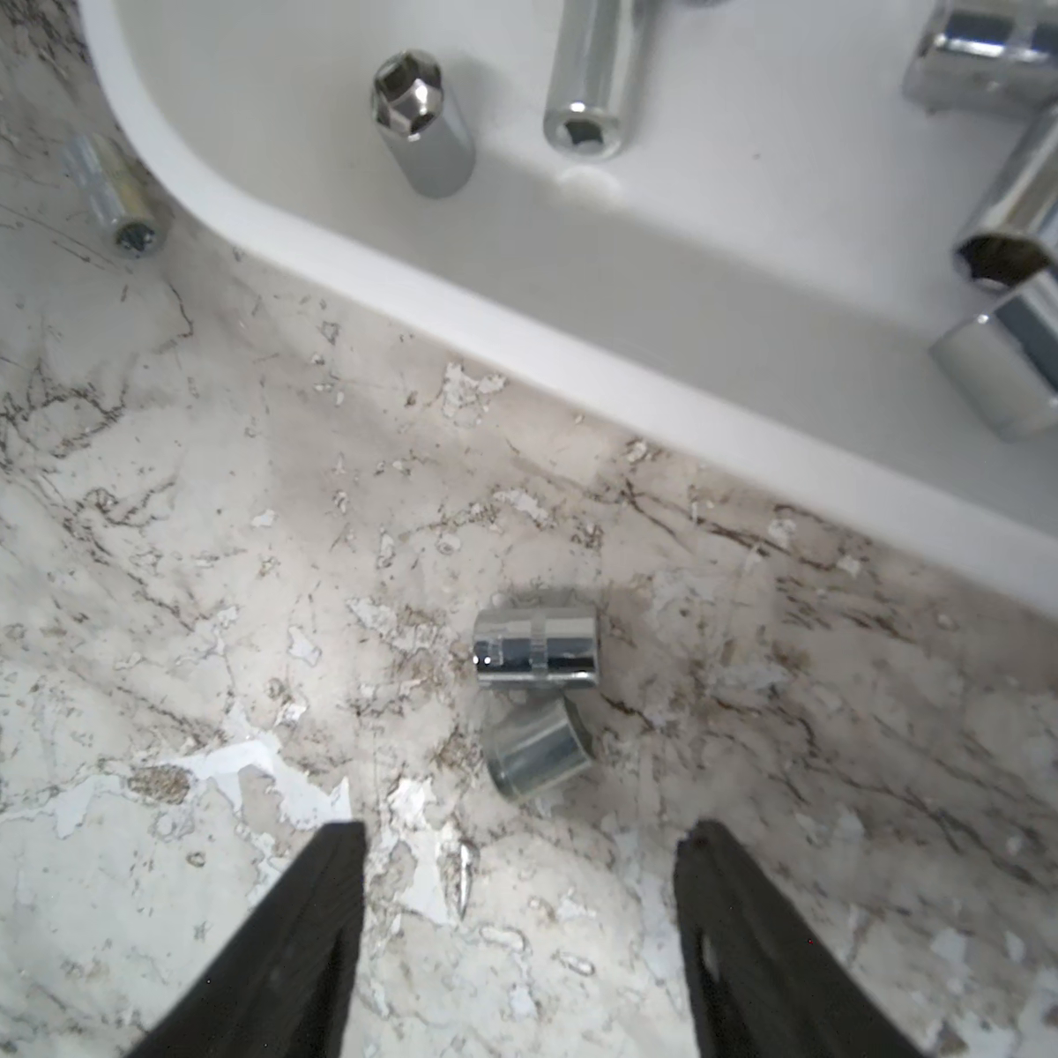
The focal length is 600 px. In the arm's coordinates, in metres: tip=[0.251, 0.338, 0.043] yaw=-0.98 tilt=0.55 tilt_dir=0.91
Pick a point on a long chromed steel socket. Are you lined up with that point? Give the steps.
Long chromed steel socket: at (415, 112)
Going straight down, the gripper lands at: (529, 806)
Gap right in the picture ≈ -0.021 m
Gap up in the picture ≈ 0.126 m
Picture right, in the arm's axes = (cos(yaw), sin(yaw)) = (cos(-0.98), sin(-0.98)) = (0.557, -0.830)
Picture up, in the arm's axes = (-sin(yaw), cos(yaw)) = (0.830, 0.557)
Move = gap right × picture right + gap up × picture up = -0.021 × (0.557, -0.830) + 0.126 × (0.830, 0.557) = (0.093, 0.088) m
Goal = tip + move = (0.251, 0.338) + (0.093, 0.088) = (0.344, 0.426) m
Distance to move = √(0.093² + 0.088²) = 0.128 m
Lined up (within 0.02 m)? 0.128 ≥ 0.02, so no
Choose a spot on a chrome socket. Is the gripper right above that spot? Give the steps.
Chrome socket: at (1032, 361)
Going straight down, the gripper lands at: (529, 806)
Gap right in the picture ≈ 0.085 m
Gap up in the picture ≈ 0.077 m
Picture right, in the arm's axes = (cos(yaw), sin(yaw)) = (cos(-0.98), sin(-0.98)) = (0.557, -0.830)
Picture up, in the arm's axes = (-sin(yaw), cos(yaw)) = (0.830, 0.557)
Move = gap right × picture right + gap up × picture up = 0.085 × (0.557, -0.830) + 0.077 × (0.830, 0.557) = (0.111, -0.028) m
Goal = tip + move = (0.251, 0.338) + (0.111, -0.028) = (0.362, 0.310) m
Distance to move = √(0.111² + (-0.028)²) = 0.114 m
Lined up (within 0.02 m)? 0.114 ≥ 0.02, so no
